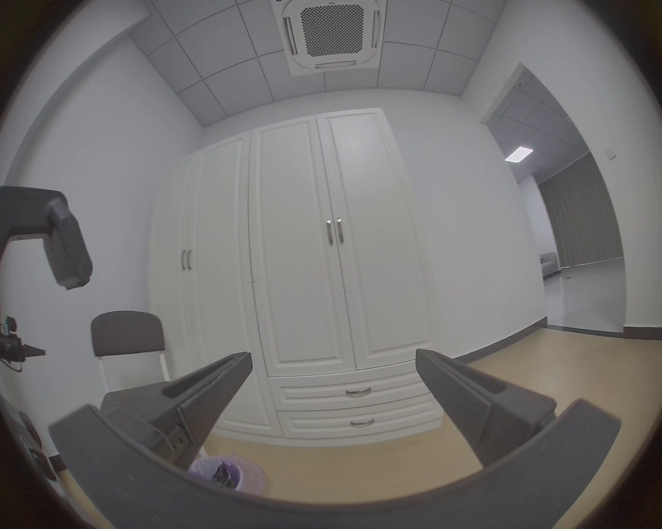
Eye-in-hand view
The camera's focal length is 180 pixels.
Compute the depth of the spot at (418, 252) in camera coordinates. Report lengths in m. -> about 0.725 metres
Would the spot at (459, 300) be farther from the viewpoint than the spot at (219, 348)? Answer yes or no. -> yes
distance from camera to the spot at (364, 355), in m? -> about 0.693 metres
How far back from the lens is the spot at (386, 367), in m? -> about 0.673 metres
